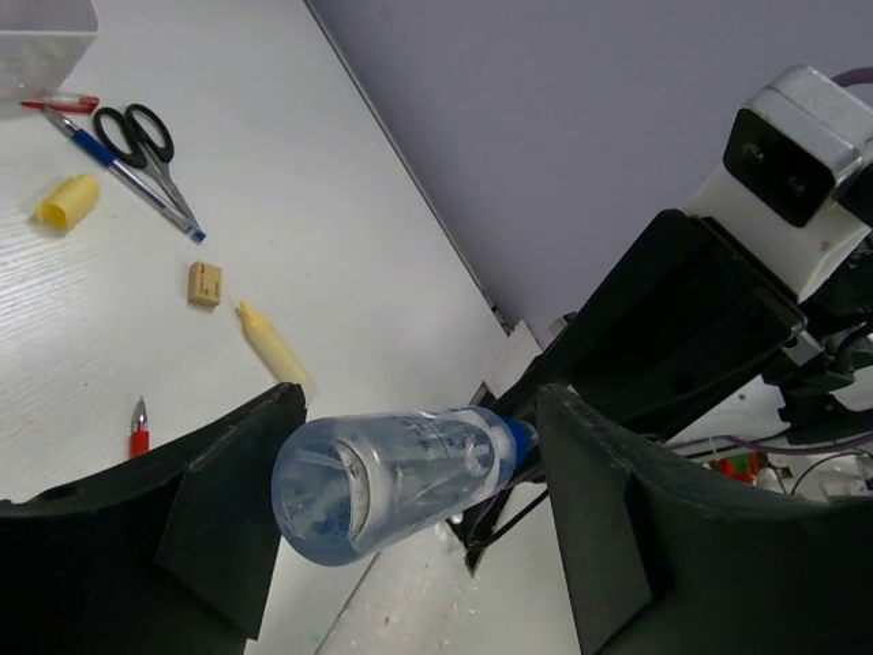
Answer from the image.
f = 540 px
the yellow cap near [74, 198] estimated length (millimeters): 44
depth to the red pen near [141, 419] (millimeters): 355
